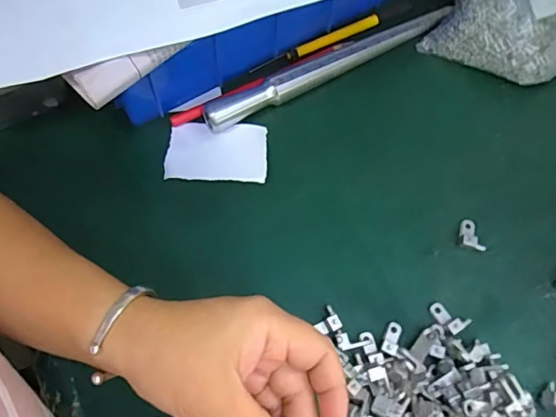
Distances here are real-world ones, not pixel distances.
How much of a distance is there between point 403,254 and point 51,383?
0.265 m

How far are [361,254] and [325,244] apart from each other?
2.7 centimetres

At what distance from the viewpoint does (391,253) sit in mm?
361

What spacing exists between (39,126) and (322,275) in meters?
0.265

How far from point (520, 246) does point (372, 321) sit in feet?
0.418

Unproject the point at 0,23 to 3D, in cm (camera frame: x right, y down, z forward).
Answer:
(-18.9, -12.6, 31.1)

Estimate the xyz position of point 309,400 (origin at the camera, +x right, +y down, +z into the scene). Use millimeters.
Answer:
(16, 99, 246)

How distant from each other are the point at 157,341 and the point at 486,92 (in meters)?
0.345

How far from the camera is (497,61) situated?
15.70 inches

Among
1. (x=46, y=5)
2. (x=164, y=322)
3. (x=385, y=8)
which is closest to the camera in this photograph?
(x=164, y=322)

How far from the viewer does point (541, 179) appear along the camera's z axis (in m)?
0.393

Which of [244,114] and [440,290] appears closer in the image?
[440,290]

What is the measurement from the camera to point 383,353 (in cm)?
32.3

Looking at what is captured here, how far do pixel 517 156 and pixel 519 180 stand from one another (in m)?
0.022

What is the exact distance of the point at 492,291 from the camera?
35.3 cm

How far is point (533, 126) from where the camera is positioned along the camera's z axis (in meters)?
0.412

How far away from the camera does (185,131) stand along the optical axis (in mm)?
389

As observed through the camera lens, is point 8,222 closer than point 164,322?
No

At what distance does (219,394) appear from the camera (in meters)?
0.223

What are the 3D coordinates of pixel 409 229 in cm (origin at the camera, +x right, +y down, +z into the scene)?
(9.9, 1.6, 36.8)

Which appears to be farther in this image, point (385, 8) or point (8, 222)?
point (385, 8)

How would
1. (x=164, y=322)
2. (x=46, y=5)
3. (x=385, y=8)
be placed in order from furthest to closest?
1. (x=385, y=8)
2. (x=46, y=5)
3. (x=164, y=322)

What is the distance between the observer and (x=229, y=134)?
1.266ft
